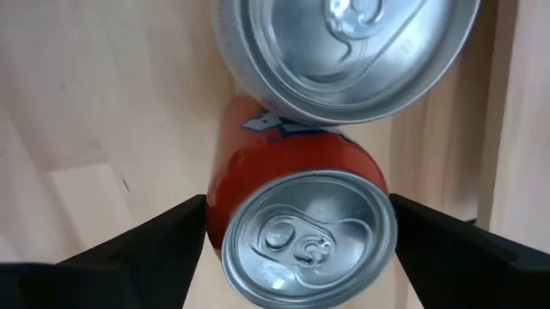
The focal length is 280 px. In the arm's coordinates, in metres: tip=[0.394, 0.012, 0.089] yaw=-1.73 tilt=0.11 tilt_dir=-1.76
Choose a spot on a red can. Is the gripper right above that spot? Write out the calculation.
Red can: pixel (301, 224)
Where the gripper would land: (300, 203)
Offset right in the image ≈ -0.004 m
Offset up in the image ≈ 0.006 m, after correcting for the viewing angle (in raw pixels, the point is below the landing spot)
Image right, in the arm's axes = (cos(yaw), sin(yaw)) = (cos(-1.73), sin(-1.73)) = (-0.159, -0.987)
Image up, in the arm's axes = (-sin(yaw), cos(yaw)) = (0.987, -0.159)
Move = offset right × image right + offset up × image up = -0.004 × (-0.159, -0.987) + 0.006 × (0.987, -0.159) = (0.007, 0.003) m
Target = tip + move = (0.394, 0.012) + (0.007, 0.003) = (0.401, 0.015) m
Length of the move = √(0.007² + 0.003²) = 0.008 m
Lined up (within 0.02 m)? 0.008 < 0.02, so yes
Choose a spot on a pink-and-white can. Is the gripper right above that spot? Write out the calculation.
Pink-and-white can: pixel (344, 43)
Where the gripper would land: (300, 203)
Offset right in the image ≈ 0.007 m
Offset up in the image ≈ 0.058 m
Image right, in the arm's axes = (cos(yaw), sin(yaw)) = (cos(-1.73), sin(-1.73)) = (-0.159, -0.987)
Image up, in the arm's axes = (-sin(yaw), cos(yaw)) = (0.987, -0.159)
Move = offset right × image right + offset up × image up = 0.007 × (-0.159, -0.987) + 0.058 × (0.987, -0.159) = (0.056, -0.016) m
Target = tip + move = (0.394, 0.012) + (0.056, -0.016) = (0.450, -0.004) m
Length of the move = √(0.056² + (-0.016)²) = 0.058 m
Lined up (within 0.02 m)? 0.058 ≥ 0.02, so no
